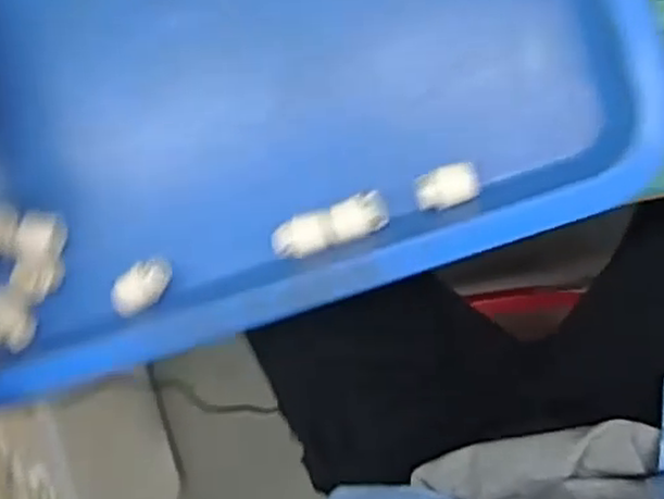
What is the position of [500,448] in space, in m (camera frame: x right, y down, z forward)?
(0.120, 0.142, 0.546)

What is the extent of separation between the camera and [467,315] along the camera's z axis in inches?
24.06

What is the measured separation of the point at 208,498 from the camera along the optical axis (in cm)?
116.0

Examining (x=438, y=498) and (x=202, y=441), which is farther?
(x=202, y=441)

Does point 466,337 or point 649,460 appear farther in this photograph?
point 466,337

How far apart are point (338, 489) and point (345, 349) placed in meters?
0.112

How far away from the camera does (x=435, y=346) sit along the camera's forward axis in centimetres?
59.4

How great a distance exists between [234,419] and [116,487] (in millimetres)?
198

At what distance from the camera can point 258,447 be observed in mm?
1193

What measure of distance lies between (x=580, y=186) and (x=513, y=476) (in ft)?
0.790

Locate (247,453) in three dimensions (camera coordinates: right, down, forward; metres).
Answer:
(-0.132, 0.318, 1.188)

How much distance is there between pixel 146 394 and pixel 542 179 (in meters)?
0.902

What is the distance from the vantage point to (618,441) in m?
0.509

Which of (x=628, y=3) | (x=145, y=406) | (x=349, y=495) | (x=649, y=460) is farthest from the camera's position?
(x=145, y=406)

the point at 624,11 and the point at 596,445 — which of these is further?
the point at 596,445

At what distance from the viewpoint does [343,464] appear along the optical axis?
0.602m

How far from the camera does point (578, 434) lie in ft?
1.717

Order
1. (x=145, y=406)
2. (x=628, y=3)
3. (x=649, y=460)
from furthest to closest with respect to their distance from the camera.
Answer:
(x=145, y=406) → (x=649, y=460) → (x=628, y=3)

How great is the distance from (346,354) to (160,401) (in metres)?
0.652

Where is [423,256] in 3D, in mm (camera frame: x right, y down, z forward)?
(46, 3, 386)

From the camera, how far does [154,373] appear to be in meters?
1.171

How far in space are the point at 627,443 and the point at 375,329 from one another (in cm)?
19.6

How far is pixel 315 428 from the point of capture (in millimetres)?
615
